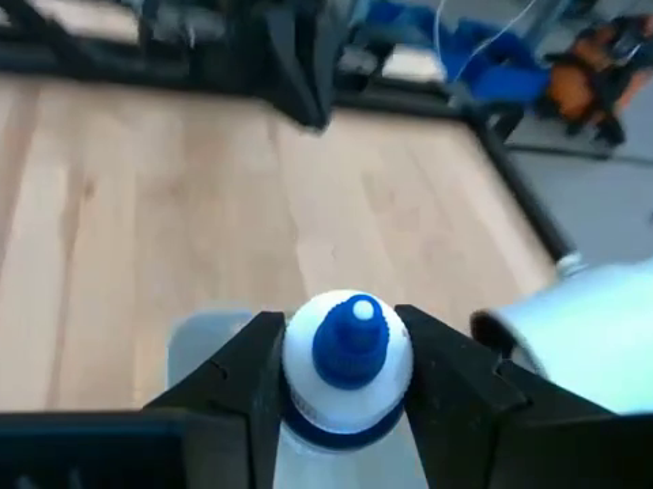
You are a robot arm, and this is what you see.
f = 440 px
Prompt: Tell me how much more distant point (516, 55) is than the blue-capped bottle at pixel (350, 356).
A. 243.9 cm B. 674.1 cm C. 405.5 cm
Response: A

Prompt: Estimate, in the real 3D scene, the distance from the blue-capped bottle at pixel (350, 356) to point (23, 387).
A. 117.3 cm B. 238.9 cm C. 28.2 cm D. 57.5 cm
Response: C

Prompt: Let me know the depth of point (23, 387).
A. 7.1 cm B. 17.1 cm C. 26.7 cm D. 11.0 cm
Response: C

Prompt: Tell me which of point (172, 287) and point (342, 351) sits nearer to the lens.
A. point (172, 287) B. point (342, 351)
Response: B

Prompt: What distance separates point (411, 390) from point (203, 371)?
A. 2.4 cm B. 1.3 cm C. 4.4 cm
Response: C

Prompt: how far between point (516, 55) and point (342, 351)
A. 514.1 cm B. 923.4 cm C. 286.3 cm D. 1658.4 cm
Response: C

